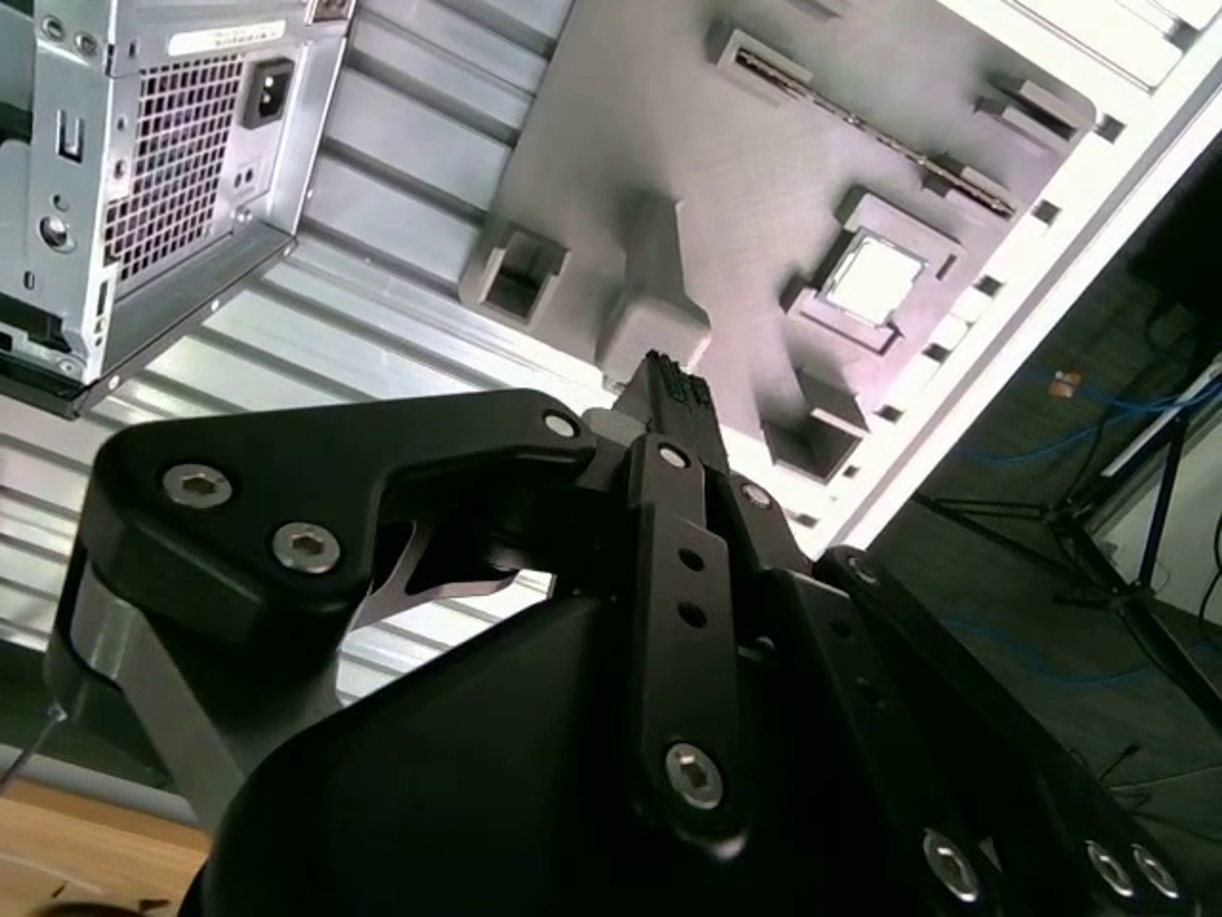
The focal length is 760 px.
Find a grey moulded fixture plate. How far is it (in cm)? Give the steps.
Pixel: (718, 176)
Edge pixels: (550, 66), (956, 299)
Apparent span = √((956 − 550)² + (299 − 66)²) = 468 px
Physical span ≈ 21.7 cm
Depth = focal length × physical span ÷ apparent span = 760 × 21.7 ÷ 468 = 35.2 cm
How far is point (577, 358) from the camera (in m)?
0.389
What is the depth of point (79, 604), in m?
0.079
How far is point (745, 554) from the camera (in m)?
0.114
